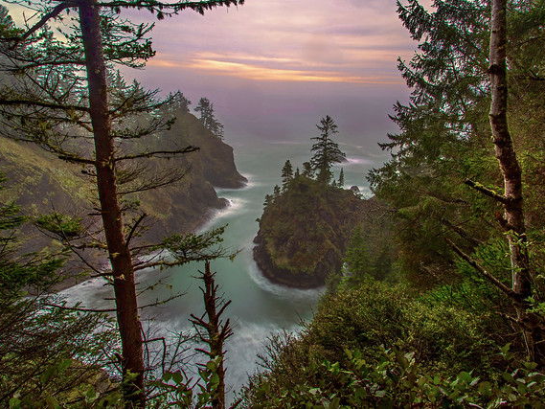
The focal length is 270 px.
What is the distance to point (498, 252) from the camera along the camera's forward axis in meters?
5.68

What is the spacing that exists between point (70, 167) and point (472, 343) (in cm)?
4231

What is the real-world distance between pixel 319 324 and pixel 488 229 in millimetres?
6221

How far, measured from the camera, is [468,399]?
5.82 feet

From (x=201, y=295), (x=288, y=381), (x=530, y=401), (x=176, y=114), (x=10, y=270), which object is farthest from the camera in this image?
(x=176, y=114)

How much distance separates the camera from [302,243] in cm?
3434

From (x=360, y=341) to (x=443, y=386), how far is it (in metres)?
5.52

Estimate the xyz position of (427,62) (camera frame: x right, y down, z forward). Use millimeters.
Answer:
(6207, -5658, 10793)

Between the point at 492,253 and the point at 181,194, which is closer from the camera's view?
the point at 492,253

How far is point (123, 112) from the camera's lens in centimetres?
549

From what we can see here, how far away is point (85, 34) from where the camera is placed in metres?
5.04

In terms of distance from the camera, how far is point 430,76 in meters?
11.0

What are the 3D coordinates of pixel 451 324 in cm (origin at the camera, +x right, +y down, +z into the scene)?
(361, 241, 542)

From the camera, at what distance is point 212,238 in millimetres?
7001

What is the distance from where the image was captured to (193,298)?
30319 mm

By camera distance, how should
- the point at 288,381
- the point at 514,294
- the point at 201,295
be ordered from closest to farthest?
1. the point at 514,294
2. the point at 288,381
3. the point at 201,295

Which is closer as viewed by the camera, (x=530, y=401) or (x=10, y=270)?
(x=530, y=401)

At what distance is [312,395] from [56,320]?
6014 millimetres

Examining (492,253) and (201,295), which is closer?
(492,253)

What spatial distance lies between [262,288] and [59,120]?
30.1m

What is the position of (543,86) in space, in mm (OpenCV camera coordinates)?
(7330, -3180, 7238)

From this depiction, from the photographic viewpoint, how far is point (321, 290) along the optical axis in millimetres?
32073

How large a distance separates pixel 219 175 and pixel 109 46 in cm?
6086
